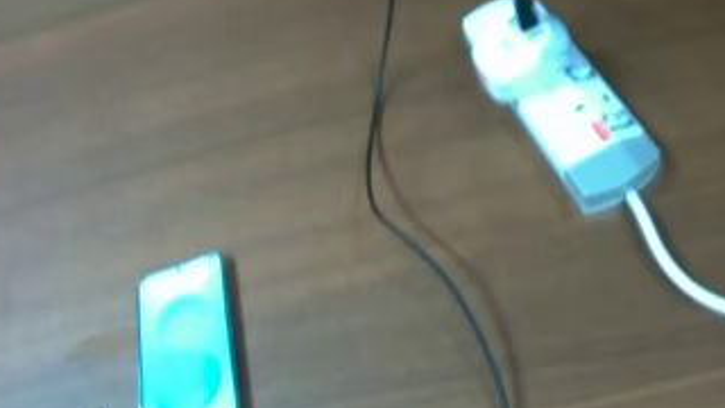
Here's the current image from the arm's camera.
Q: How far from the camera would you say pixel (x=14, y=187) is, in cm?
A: Somewhere near 68.6 cm.
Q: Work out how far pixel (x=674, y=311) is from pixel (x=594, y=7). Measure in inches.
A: Roughly 10.9 in in a straight line.
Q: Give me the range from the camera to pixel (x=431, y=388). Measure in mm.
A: The camera is 465 mm from pixel (x=431, y=388).
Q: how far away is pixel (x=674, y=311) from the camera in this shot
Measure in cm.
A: Around 43.8 cm.
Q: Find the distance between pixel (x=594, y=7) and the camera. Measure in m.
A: 0.591 m, roughly.
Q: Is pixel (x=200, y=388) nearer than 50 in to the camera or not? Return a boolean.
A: true
